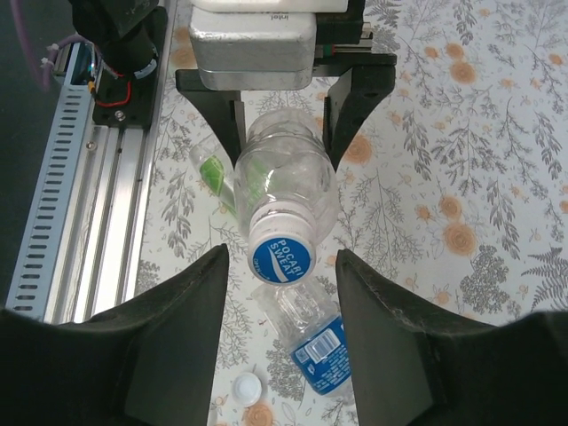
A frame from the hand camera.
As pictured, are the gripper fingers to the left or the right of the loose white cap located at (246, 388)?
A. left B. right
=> B
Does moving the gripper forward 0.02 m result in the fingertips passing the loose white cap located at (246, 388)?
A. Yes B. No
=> A
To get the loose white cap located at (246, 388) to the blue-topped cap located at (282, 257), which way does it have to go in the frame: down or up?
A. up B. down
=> A
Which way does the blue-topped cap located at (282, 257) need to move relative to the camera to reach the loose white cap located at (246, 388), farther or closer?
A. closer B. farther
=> B
